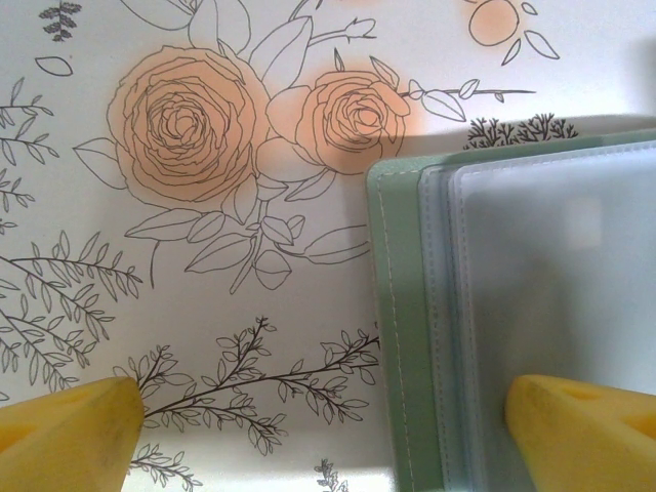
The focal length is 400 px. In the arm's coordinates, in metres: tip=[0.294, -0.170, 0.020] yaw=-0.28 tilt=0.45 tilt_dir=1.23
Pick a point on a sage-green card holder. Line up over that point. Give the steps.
Sage-green card holder: at (516, 251)
Spot straight below the gripper: (338, 381)
Offset right in the picture ≈ 0.039 m
Offset up in the picture ≈ 0.033 m
Picture right, in the arm's axes = (cos(yaw), sin(yaw)) = (cos(-0.28), sin(-0.28)) = (0.961, -0.276)
Picture up, in the arm's axes = (-sin(yaw), cos(yaw)) = (0.276, 0.961)
Move = offset right × picture right + offset up × picture up = 0.039 × (0.961, -0.276) + 0.033 × (0.276, 0.961) = (0.047, 0.021) m
Target = tip + move = (0.294, -0.170) + (0.047, 0.021) = (0.341, -0.149) m
Length of the move = √(0.047² + 0.021²) = 0.051 m
Lined up to begin with (within 0.02 m)? 0.051 ≥ 0.02, so no
